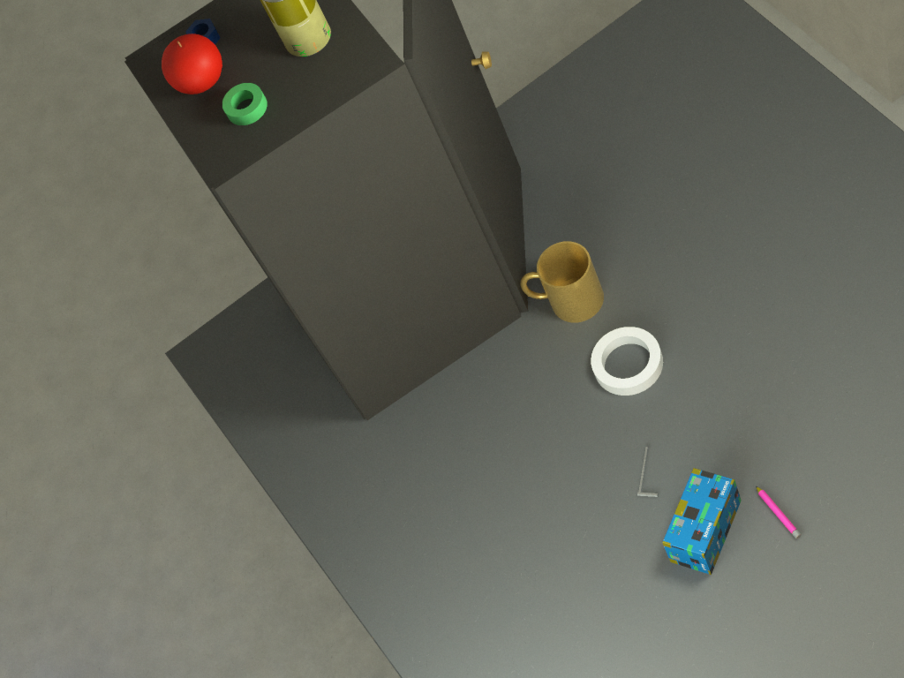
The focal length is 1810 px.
- the pen located at 779,513 observed depth: 2.6 meters
- estimated 3D distance, pixel 425,330 to the hex key located at 643,477: 0.4 meters
- Euclidean the box located at 702,521–pixel 221,174: 0.8 meters
- pixel 795,137 / the pen located at 779,513 distance: 0.7 meters
- range to the box located at 702,521: 2.6 meters
